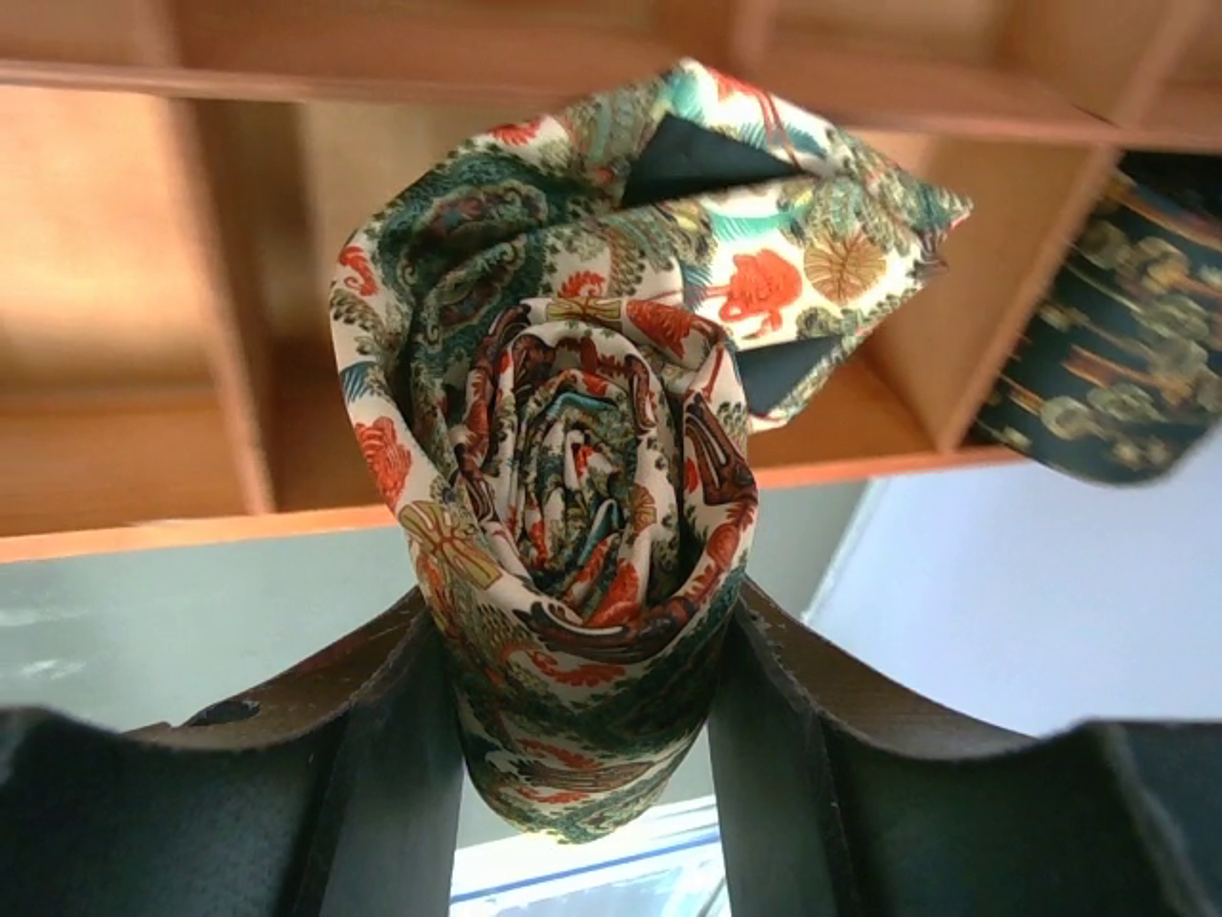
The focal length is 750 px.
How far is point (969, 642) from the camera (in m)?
0.294
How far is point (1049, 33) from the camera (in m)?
0.159
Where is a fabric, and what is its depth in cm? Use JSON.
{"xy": [545, 310], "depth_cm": 10.7}
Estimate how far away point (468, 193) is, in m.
0.112
